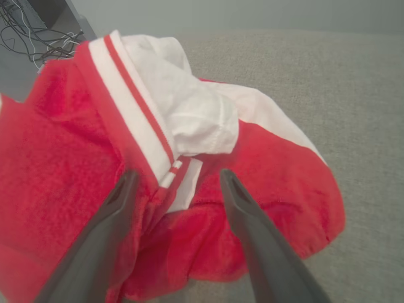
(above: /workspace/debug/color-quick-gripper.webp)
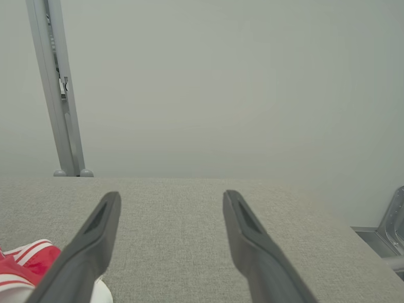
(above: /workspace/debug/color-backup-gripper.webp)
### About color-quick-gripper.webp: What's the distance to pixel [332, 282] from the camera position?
about 12.3cm

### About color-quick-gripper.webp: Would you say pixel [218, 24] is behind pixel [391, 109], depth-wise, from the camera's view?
yes

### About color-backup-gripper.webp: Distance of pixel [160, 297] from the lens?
about 22.2cm

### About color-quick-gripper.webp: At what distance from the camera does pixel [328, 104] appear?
about 19.4cm

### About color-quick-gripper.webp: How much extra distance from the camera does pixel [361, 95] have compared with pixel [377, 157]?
about 3.6cm

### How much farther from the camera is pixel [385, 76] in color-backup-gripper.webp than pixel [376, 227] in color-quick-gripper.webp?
55.2cm

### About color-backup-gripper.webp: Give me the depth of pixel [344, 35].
about 64.6cm

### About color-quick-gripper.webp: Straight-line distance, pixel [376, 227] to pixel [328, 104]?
about 10.8cm

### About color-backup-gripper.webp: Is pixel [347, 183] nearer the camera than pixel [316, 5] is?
no

